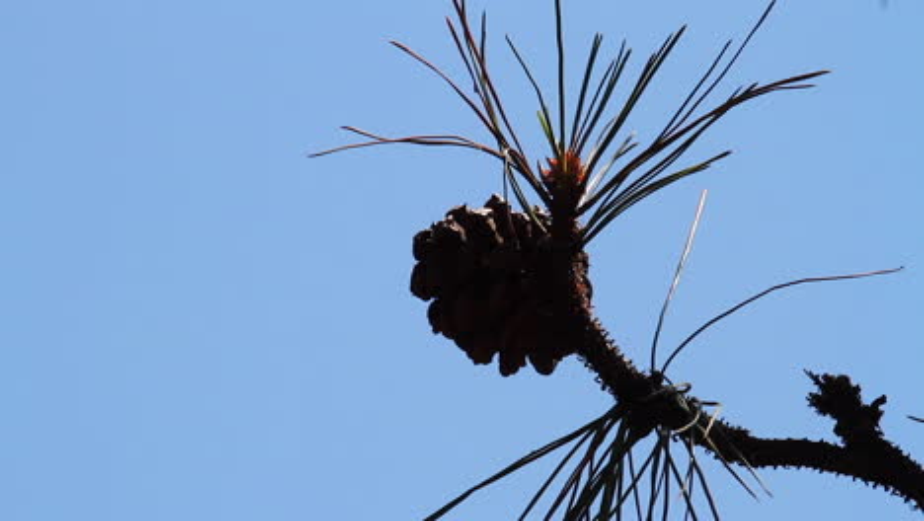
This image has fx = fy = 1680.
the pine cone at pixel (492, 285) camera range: 60.0 cm
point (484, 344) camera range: 60.7 cm
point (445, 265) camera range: 60.7 cm
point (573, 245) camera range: 59.6 cm
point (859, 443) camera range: 55.2 cm
